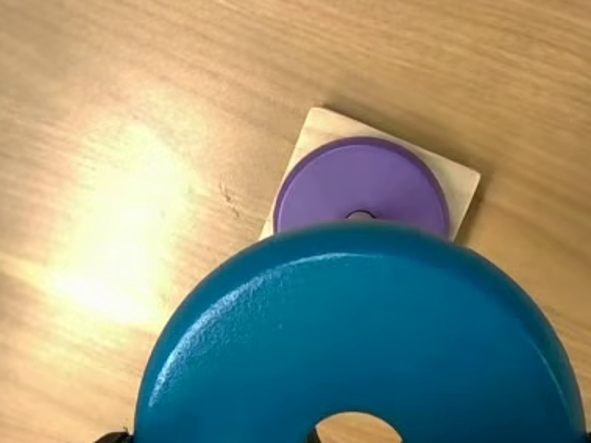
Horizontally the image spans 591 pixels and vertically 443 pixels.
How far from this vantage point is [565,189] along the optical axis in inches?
11.14

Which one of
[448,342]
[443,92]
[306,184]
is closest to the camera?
[448,342]

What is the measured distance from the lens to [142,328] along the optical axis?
12.79 inches

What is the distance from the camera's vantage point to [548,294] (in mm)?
291

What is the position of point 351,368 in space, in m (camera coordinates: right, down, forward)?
(0.008, 0.020, 0.082)

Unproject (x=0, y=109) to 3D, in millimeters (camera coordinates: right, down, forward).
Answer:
(-146, -55, 320)

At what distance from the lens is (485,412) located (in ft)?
0.261

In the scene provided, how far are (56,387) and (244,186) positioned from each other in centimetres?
15.2

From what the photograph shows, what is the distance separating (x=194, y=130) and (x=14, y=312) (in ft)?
0.455

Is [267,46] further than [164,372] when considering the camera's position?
Yes

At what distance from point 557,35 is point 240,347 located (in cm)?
25.3

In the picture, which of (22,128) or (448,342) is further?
(22,128)

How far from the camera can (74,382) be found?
1.100 feet

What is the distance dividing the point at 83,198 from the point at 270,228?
98 mm

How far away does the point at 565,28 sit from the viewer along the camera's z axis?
0.273 meters

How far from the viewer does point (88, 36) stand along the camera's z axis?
0.308 metres

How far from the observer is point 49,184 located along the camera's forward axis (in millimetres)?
321

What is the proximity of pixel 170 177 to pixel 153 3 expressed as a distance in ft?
0.271

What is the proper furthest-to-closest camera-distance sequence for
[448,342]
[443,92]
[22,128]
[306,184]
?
[22,128] → [443,92] → [306,184] → [448,342]

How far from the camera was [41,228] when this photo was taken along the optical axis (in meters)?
0.325

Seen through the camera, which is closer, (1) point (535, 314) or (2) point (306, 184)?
(1) point (535, 314)

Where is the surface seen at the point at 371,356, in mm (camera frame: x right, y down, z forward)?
(10, 18, 81)

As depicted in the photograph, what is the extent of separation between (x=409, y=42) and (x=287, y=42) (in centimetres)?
5.8
